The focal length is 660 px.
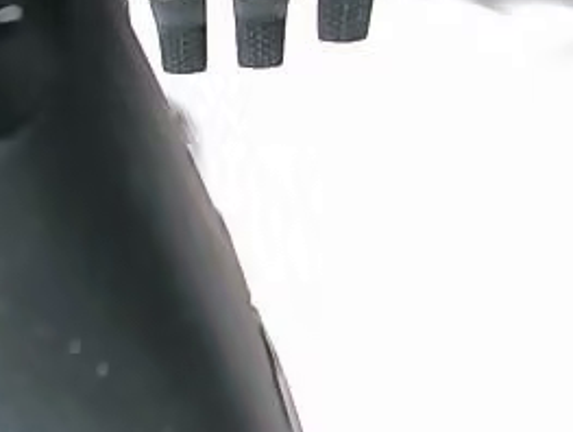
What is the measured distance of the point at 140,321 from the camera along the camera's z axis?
70 millimetres

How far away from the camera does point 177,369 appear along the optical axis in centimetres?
7.5

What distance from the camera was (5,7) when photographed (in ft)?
0.162

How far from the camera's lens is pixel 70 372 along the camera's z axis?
2.69 inches

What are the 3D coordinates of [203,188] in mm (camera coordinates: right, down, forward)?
(-10, -4, 81)

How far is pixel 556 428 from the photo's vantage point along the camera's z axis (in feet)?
2.666

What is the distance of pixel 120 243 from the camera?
65 mm

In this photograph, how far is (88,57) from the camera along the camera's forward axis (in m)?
0.058

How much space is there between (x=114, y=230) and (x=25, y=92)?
0.017m

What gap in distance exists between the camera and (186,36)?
15.5cm

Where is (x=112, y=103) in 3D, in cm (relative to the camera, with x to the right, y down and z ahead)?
(-1.7, -1.1, 6.1)

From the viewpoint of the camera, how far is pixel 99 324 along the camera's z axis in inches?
2.63

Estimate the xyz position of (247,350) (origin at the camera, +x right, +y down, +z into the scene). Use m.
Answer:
(-0.005, 0.017, 0.086)
